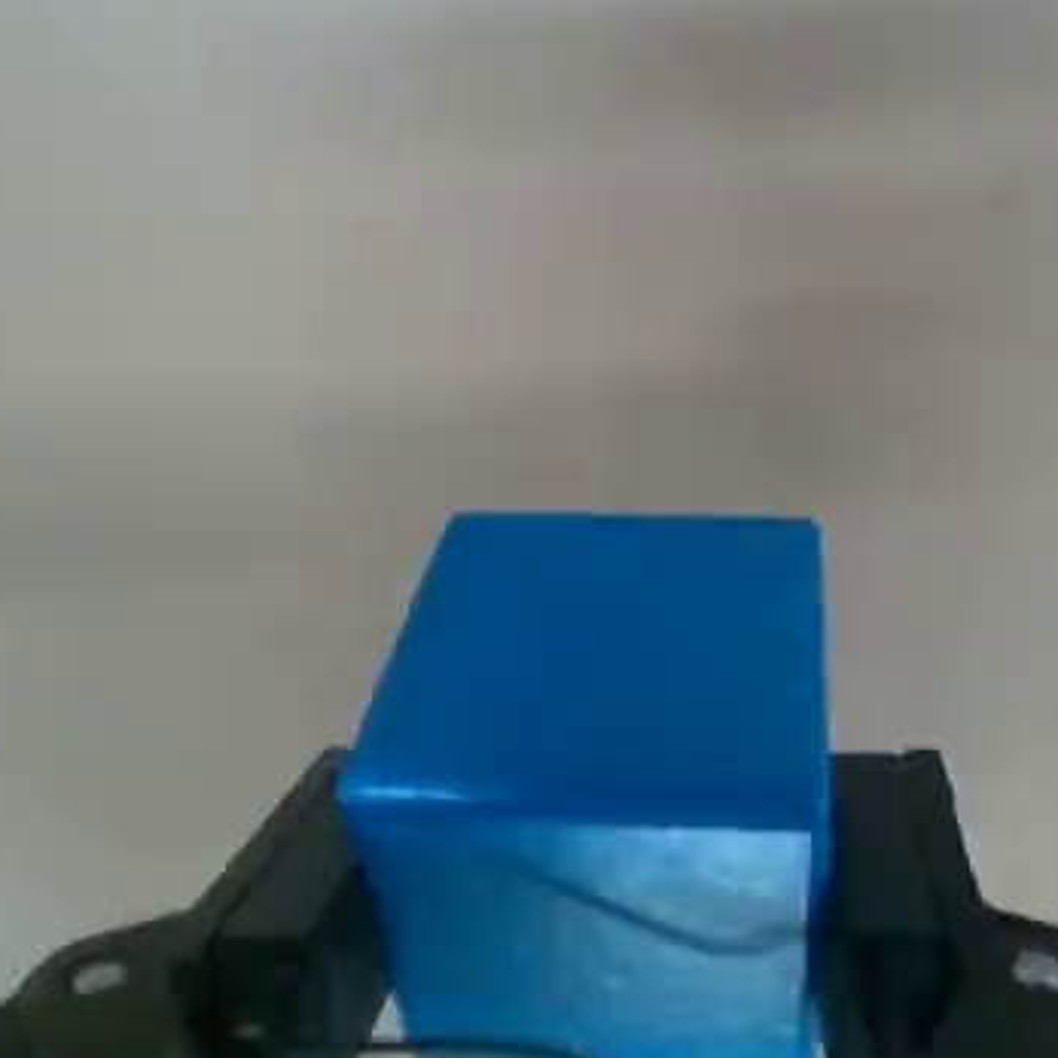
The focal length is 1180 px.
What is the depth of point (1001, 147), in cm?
30.0
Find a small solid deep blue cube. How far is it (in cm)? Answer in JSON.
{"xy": [556, 919], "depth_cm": 11.8}
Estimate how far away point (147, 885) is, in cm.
40.1
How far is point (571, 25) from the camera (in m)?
0.28
